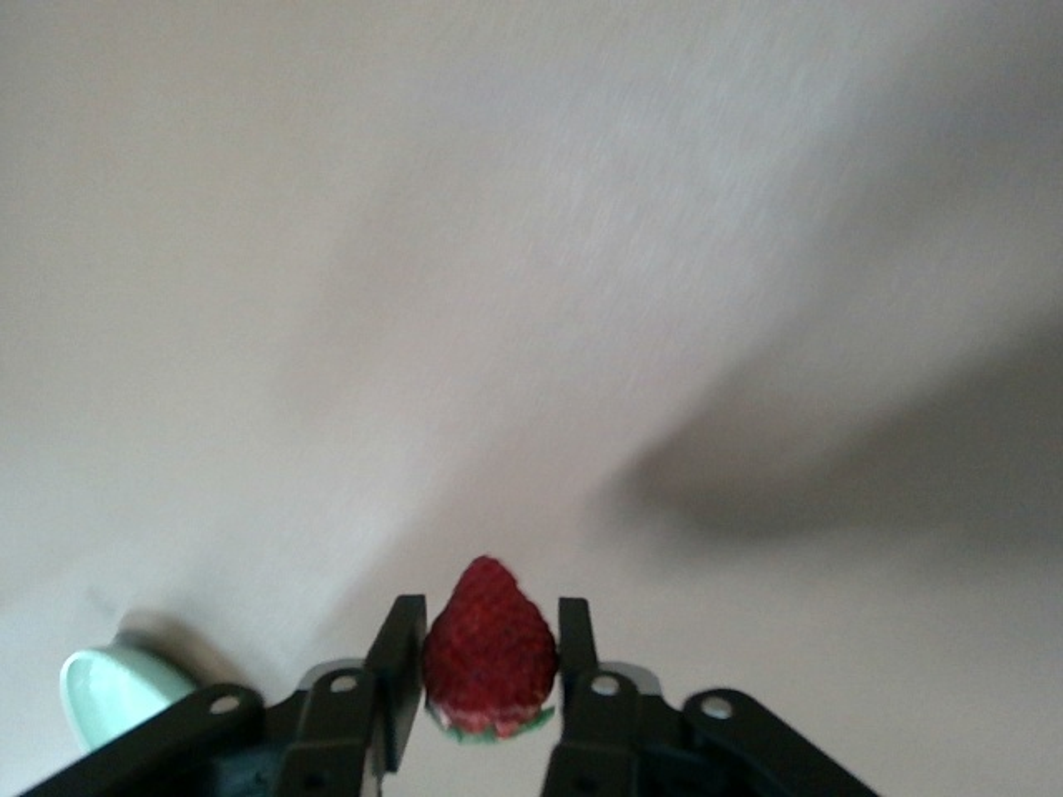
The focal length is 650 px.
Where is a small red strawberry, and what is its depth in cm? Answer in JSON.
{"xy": [489, 663], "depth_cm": 13.3}
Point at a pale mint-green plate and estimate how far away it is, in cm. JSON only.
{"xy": [112, 698], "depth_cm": 46.4}
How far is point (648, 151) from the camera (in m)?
0.168
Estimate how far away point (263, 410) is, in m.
0.285
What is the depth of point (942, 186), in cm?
14.0
